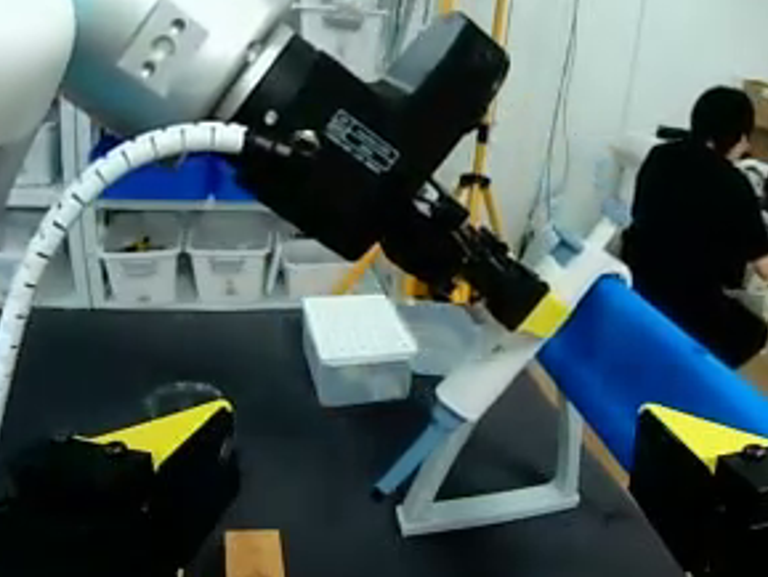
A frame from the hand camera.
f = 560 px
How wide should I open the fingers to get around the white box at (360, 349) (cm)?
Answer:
About 11.4 cm.
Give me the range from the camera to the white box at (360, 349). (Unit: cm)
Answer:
Looks like 56.6 cm.
